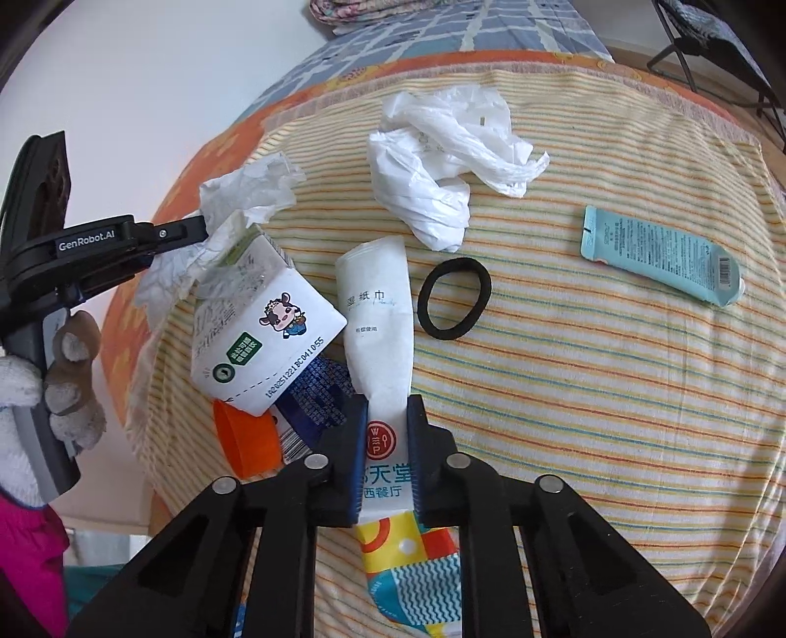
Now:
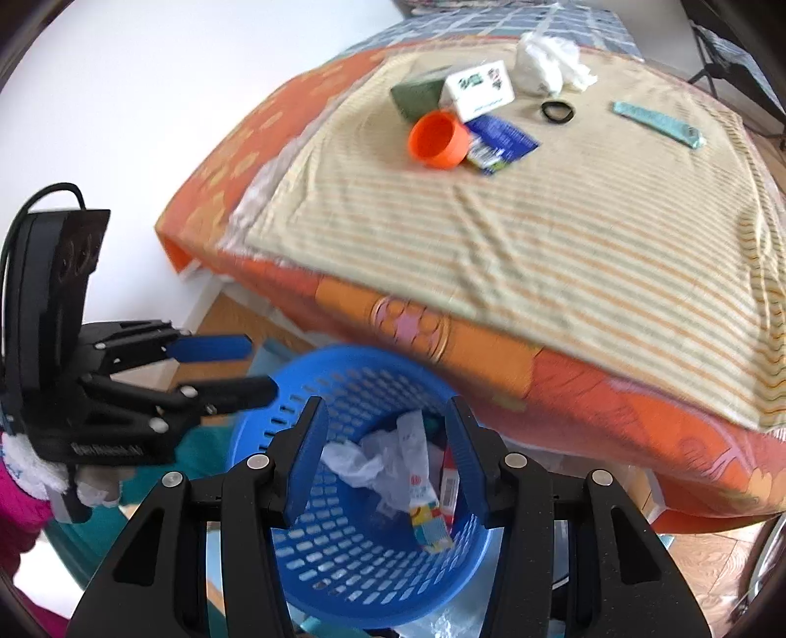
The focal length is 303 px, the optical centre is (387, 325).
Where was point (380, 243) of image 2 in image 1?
hidden
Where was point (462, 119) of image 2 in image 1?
[255, 412]
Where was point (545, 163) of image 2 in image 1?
hidden
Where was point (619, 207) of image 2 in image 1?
hidden
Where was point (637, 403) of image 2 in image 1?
out of view
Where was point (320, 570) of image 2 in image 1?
out of view
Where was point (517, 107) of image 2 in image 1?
hidden
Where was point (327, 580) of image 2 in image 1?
out of view
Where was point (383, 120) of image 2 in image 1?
hidden
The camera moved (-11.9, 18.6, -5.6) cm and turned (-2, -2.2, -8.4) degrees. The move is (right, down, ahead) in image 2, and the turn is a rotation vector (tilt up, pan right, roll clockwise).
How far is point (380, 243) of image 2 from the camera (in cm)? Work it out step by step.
In image 1: hidden, so can't triangulate
Depth: about 21.1 cm
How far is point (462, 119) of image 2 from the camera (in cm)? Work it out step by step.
In image 1: (255, 412)
Lens distortion: too large to triangulate
Depth: about 18.7 cm
